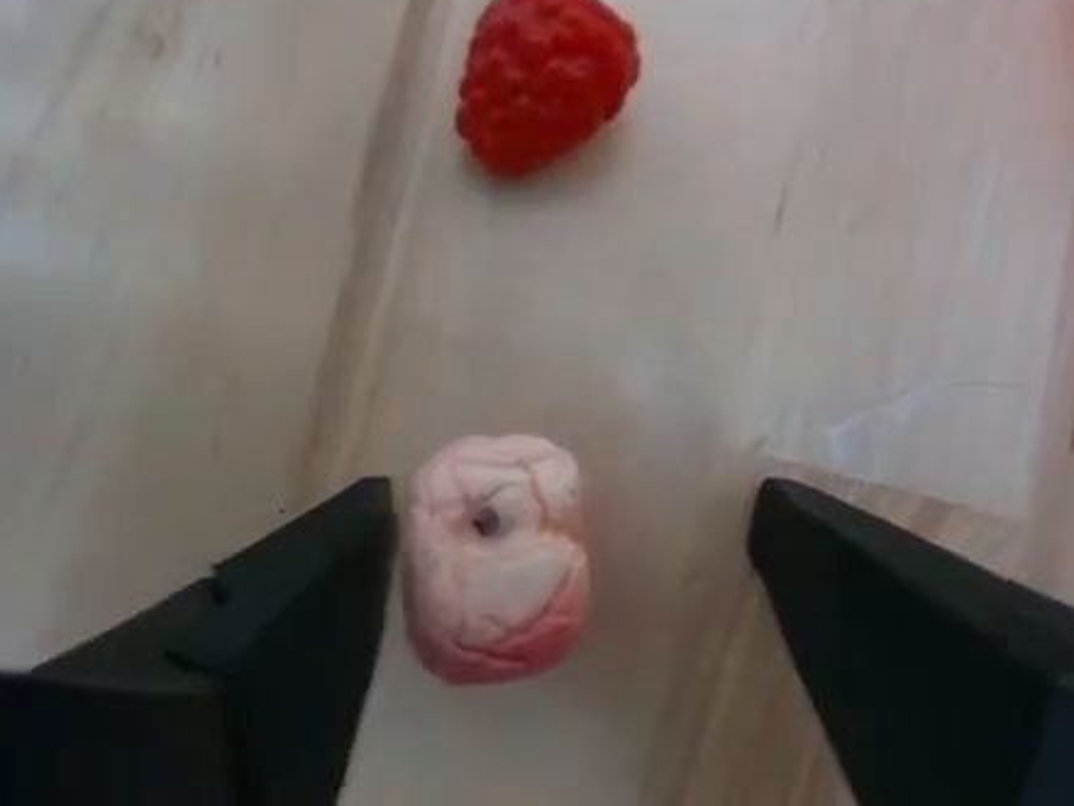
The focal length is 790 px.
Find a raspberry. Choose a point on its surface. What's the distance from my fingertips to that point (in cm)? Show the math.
Where the fingertips would meet: pixel (580, 512), depth ≈ 11.0 cm
Raspberry: pixel (545, 67), depth ≈ 10.8 cm
Ahead = object depth - fingertip depth = 10.8 - 11.0 = -0.2 cm
Right of the fingertips ≈ -0.5 cm
Down from the fingertips ≈ -6.1 cm
Total distance = sqrt(ahead^2 + right^2 + down^2) = sqrt((-0.2)^2 + (-0.5)^2 + (-6.1)^2) = 6.1 cm
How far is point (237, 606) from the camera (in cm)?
6.8
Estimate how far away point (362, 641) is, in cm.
9.0
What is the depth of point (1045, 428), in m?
0.12
